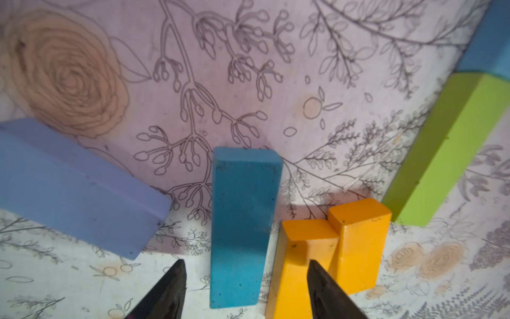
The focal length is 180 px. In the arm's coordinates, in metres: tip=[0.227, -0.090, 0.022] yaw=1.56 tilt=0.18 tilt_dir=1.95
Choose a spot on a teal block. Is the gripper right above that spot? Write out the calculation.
Teal block: at (242, 215)
Where the gripper would land: (248, 266)
Gap right in the picture ≈ -0.003 m
Gap up in the picture ≈ 0.033 m
Picture right, in the arm's axes = (cos(yaw), sin(yaw)) = (cos(1.56), sin(1.56)) = (0.011, 1.000)
Picture up, in the arm's axes = (-sin(yaw), cos(yaw)) = (-1.000, 0.011)
Move = gap right × picture right + gap up × picture up = -0.003 × (0.011, 1.000) + 0.033 × (-1.000, 0.011) = (-0.033, -0.003) m
Goal = tip + move = (0.227, -0.090) + (-0.033, -0.003) = (0.194, -0.093) m
Distance to move = √((-0.033)² + (-0.003)²) = 0.033 m
Lined up (within 0.02 m)? 0.033 ≥ 0.02, so no
